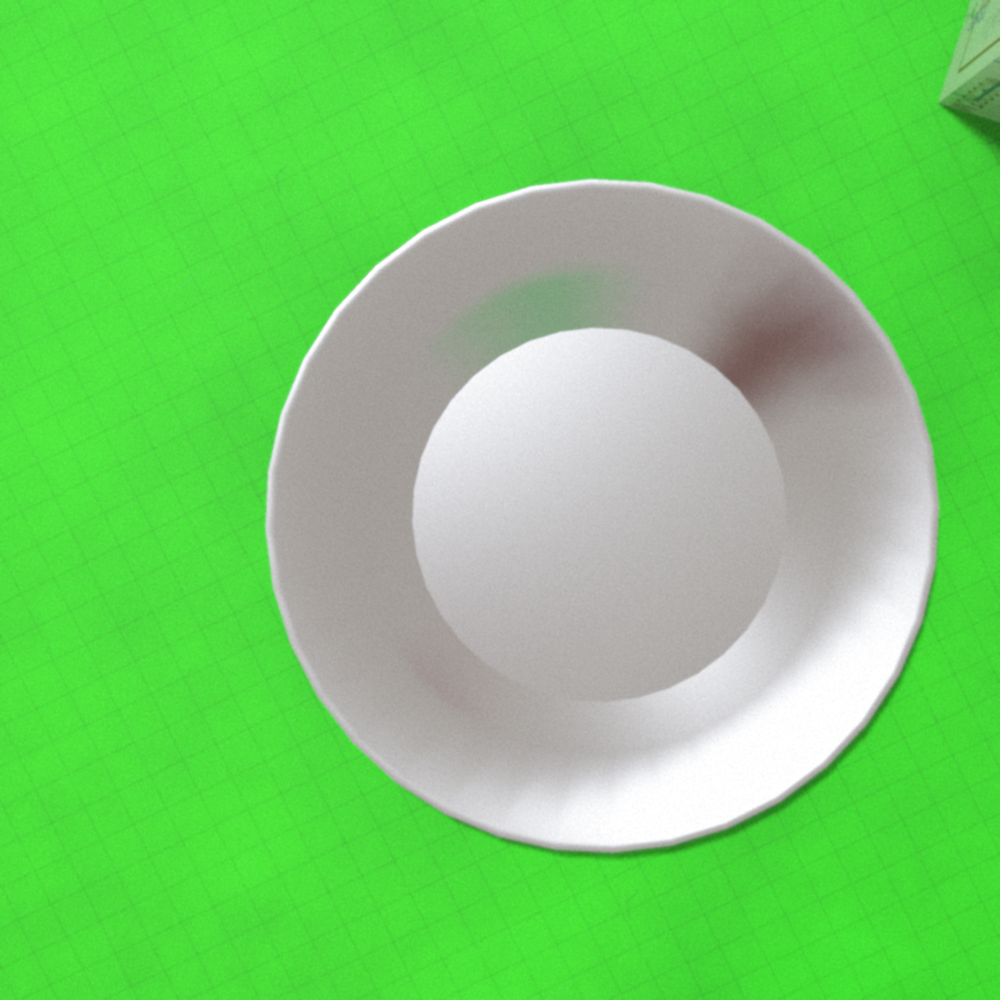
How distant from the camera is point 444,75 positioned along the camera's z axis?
65.2cm

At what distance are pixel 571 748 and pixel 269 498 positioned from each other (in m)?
0.126

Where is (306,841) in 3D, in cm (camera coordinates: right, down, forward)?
(-6.3, 11.2, 66.0)

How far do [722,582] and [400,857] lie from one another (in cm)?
13.8

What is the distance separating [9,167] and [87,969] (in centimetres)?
26.3

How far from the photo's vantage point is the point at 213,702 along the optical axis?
0.658 metres

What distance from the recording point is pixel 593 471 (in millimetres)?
652

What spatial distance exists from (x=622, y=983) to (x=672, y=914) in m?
0.028

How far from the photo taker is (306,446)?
0.637 metres

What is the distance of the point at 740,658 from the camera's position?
65.2 cm

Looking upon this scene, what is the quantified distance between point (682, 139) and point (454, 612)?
0.558 feet

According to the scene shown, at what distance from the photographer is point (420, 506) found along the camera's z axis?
2.140 ft

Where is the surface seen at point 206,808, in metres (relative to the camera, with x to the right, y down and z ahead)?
(-0.096, 0.101, 0.659)

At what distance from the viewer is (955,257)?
0.654 m

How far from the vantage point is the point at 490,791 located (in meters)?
0.641

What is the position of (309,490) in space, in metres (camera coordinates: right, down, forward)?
(-0.060, -0.003, 0.638)

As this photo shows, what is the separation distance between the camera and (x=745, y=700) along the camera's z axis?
648 mm

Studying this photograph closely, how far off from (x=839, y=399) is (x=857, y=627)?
0.239 ft
